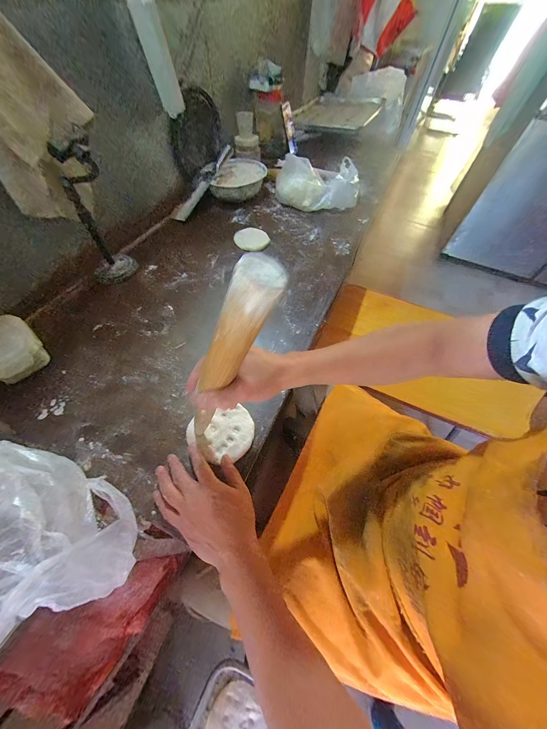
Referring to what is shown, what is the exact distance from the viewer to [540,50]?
1068mm

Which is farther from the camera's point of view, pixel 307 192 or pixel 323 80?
pixel 323 80

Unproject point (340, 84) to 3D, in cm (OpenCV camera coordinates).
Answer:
(52.1, -218.3, 190.3)

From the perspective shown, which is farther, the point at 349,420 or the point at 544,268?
the point at 544,268

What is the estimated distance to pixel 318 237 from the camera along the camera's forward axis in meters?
0.772

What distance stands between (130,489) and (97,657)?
277 mm

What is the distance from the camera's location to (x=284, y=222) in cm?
81.2

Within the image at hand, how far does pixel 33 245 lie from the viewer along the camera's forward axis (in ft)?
1.741

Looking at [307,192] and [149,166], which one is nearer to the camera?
[149,166]

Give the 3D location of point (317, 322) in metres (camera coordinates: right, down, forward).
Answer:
(0.103, -0.098, 0.570)

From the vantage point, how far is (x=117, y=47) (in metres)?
0.557

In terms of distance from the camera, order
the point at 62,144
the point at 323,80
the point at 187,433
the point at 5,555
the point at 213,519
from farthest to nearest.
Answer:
1. the point at 323,80
2. the point at 62,144
3. the point at 187,433
4. the point at 213,519
5. the point at 5,555

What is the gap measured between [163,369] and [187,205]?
2.060ft

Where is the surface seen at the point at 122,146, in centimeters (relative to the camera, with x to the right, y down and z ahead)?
(-40.4, -58.5, 65.5)

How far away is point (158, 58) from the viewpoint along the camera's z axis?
0.595m

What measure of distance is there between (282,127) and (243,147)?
0.247m

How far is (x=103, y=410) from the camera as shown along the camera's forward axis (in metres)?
0.434

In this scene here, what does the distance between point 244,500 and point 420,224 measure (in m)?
2.813

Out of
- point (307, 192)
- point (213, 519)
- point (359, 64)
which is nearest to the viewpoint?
point (213, 519)

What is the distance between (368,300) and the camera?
86.2 centimetres

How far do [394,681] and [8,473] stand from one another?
0.515 meters

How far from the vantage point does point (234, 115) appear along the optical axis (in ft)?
2.948

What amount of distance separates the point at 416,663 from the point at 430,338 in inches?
15.86
